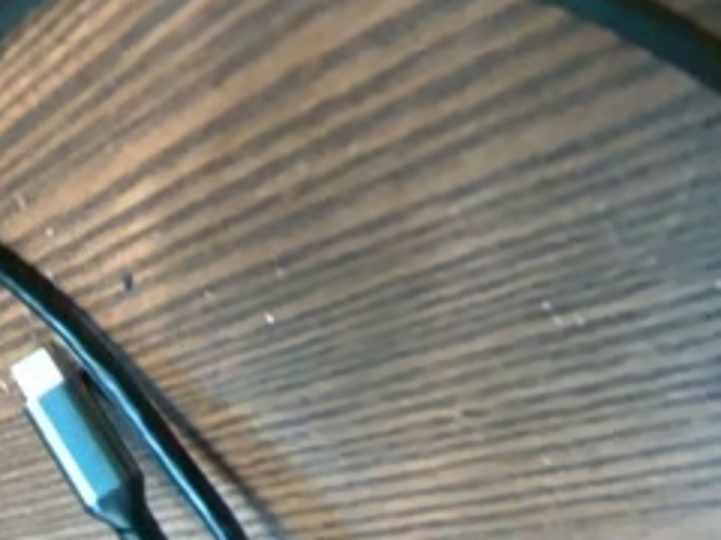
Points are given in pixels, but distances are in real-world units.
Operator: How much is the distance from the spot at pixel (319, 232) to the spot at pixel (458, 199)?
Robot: About 0.8 in.
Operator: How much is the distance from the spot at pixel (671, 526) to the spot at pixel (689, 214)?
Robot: About 1.9 in.
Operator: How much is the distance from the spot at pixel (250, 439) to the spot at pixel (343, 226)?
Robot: About 1.9 in.
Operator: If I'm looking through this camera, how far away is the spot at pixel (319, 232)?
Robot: About 5.1 in.
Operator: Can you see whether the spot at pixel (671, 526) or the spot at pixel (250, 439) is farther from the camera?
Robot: The spot at pixel (250, 439).
